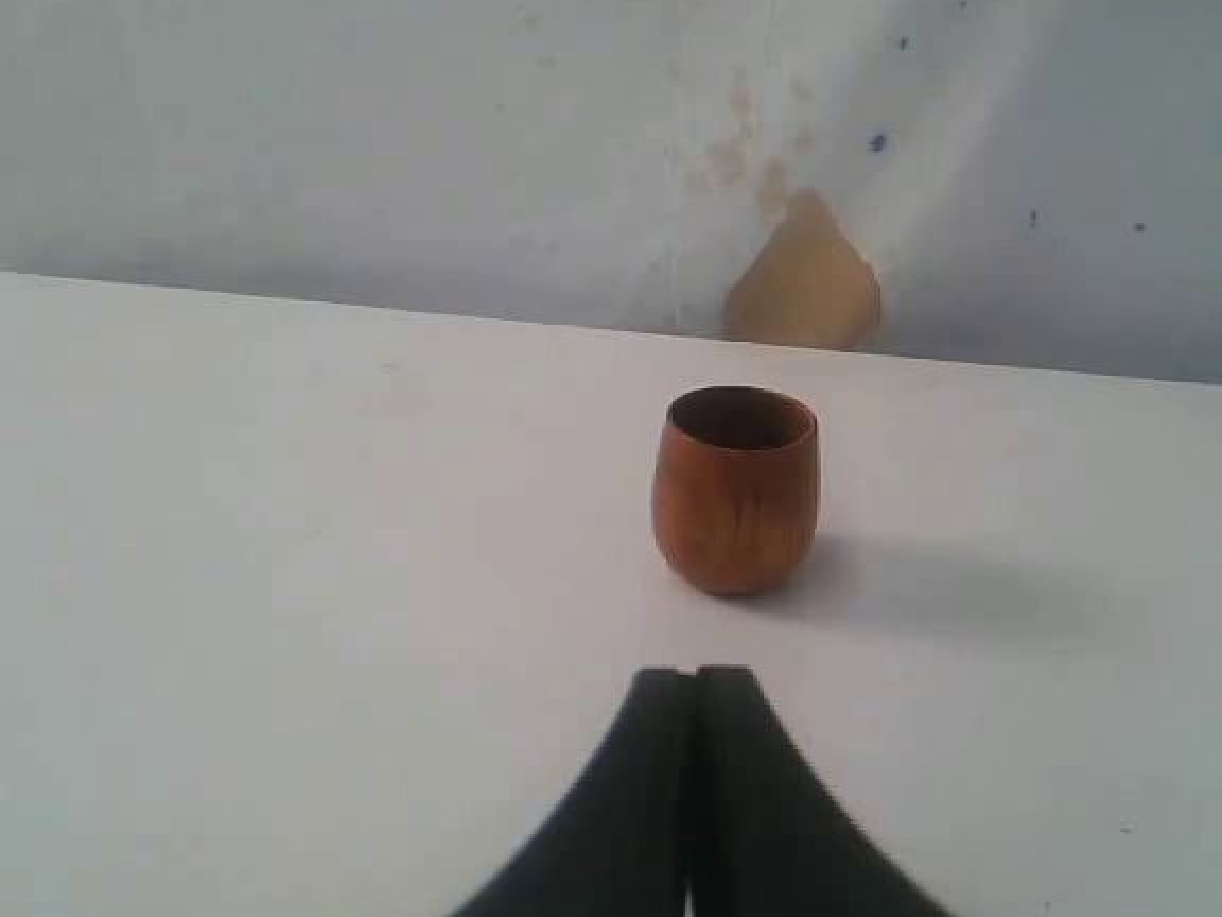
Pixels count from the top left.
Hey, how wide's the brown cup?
6.9 centimeters
